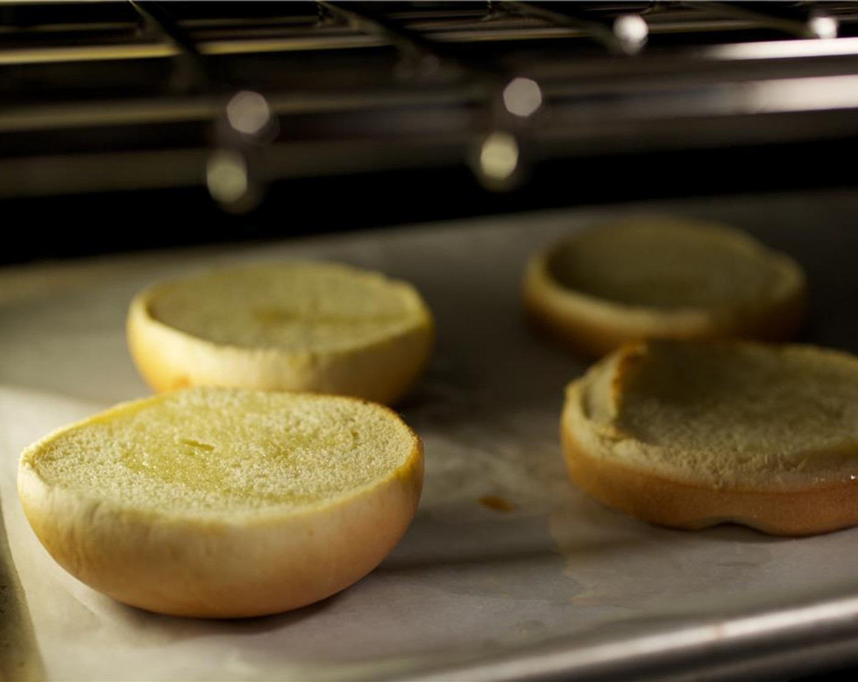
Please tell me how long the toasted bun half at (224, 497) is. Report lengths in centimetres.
9.9
